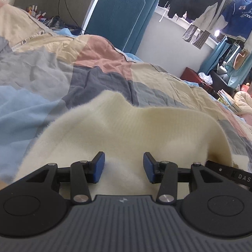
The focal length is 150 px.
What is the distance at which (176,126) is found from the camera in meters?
0.174

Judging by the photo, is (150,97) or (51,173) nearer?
(51,173)

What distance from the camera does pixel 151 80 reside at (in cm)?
41.7

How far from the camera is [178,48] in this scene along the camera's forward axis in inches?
70.86

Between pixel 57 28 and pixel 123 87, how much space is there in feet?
2.814

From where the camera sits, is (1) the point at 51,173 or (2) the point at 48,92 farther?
(2) the point at 48,92

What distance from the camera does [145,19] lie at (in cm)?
146.6

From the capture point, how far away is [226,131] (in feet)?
1.350

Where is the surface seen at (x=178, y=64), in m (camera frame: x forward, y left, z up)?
(1.977, -0.811, 0.932)

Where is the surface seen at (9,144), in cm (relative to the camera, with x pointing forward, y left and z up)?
(12.5, 13.4, -2.2)

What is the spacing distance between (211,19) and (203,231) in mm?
1676

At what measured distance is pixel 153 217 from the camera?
49mm

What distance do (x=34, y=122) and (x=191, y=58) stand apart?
7.581 ft

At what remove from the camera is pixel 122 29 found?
0.952 metres

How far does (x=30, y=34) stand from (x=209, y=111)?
0.673 metres

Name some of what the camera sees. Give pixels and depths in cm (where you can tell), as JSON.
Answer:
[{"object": "cream sweater", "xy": [124, 126]}, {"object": "patchwork quilt", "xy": [27, 77], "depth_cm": 20.8}]

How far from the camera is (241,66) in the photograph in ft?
3.367

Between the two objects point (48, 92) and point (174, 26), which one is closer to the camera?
point (48, 92)
